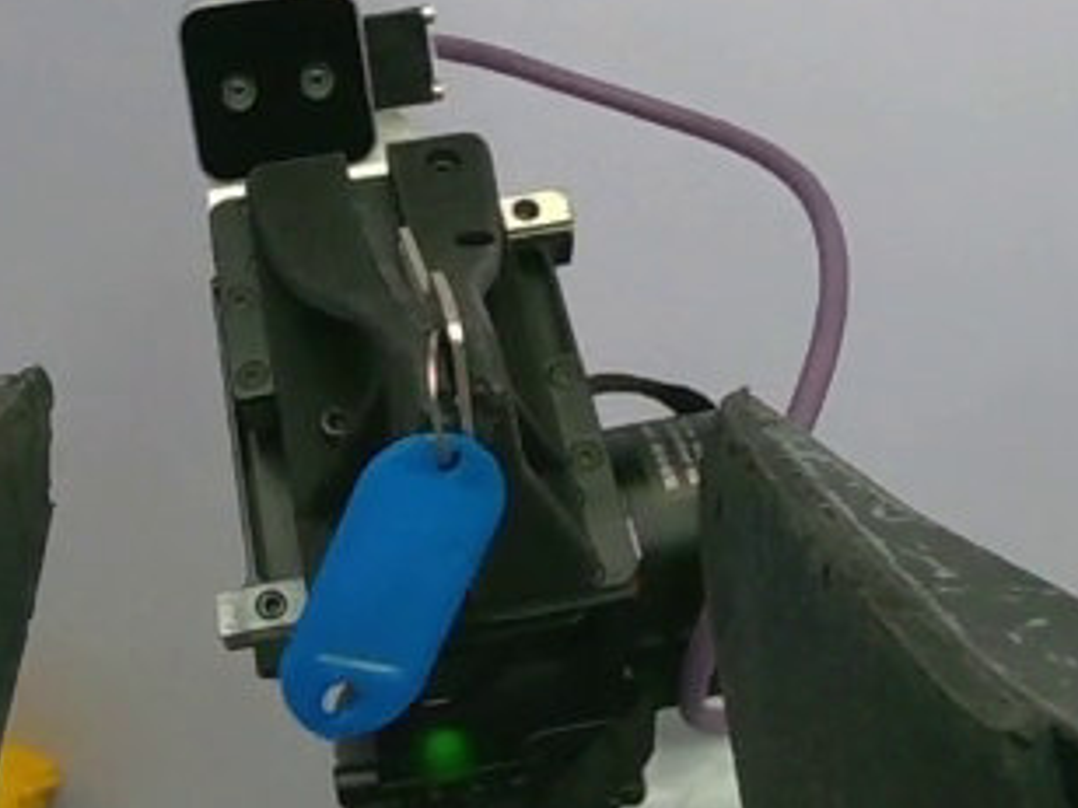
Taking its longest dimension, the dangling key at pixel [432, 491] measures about 5 cm.
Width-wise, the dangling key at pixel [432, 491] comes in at 2 cm.
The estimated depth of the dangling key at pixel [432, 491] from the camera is 21 cm.
